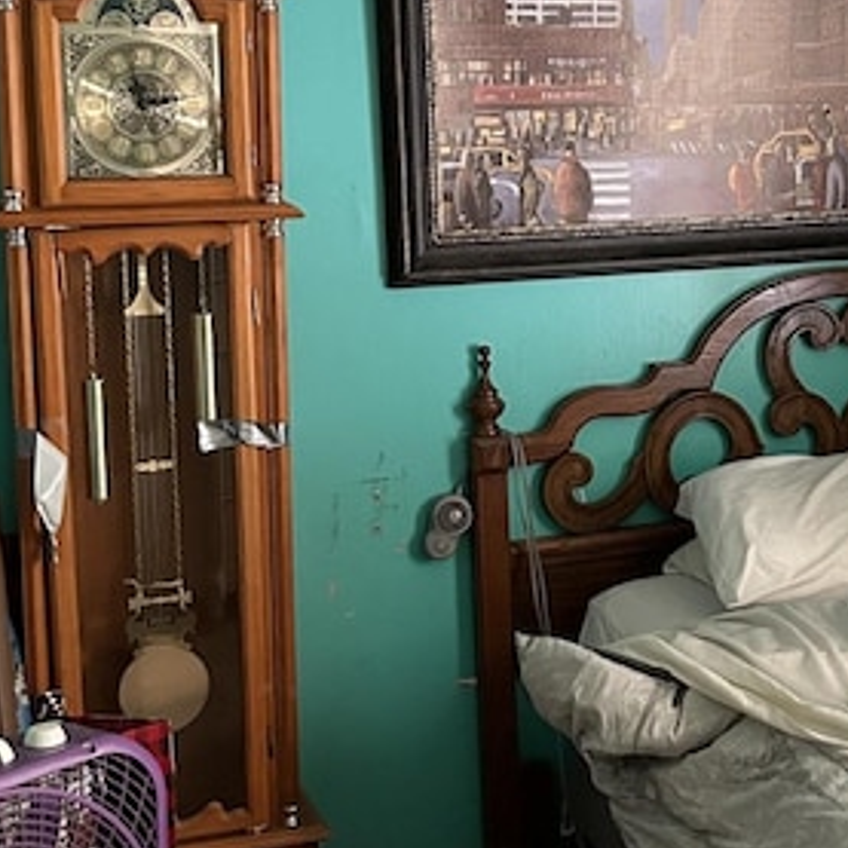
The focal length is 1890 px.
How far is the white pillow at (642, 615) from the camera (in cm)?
320.5
